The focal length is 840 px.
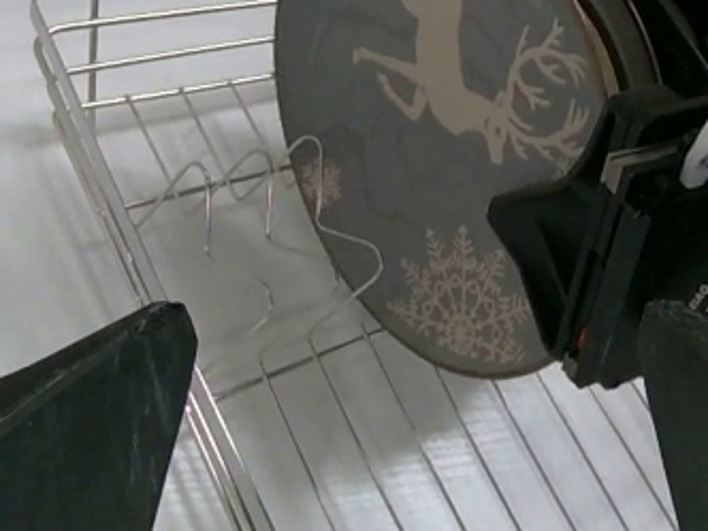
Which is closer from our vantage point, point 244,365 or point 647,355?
point 647,355

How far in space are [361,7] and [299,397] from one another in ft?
0.646

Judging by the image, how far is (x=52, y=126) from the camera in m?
0.459

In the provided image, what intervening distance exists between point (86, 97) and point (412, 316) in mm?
226

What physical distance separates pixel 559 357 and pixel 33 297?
0.258 meters

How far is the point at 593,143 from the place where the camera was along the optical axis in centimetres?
24.0

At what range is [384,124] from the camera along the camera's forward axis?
36.9cm

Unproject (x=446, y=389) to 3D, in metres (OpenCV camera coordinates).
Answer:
(0.052, 0.068, 0.465)

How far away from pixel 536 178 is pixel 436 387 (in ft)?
0.611

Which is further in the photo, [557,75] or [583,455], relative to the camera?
[583,455]

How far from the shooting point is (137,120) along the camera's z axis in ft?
1.567

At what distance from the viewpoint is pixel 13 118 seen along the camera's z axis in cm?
45.3

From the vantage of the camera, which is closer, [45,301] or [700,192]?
[700,192]

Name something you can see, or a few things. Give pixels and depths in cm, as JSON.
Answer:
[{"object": "grey plate", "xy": [421, 109], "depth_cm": 34.7}]

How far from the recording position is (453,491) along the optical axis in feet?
1.441

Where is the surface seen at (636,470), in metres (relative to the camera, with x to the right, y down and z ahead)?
(0.168, 0.121, 0.484)

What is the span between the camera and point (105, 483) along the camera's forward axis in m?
0.119

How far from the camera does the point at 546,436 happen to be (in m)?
0.474
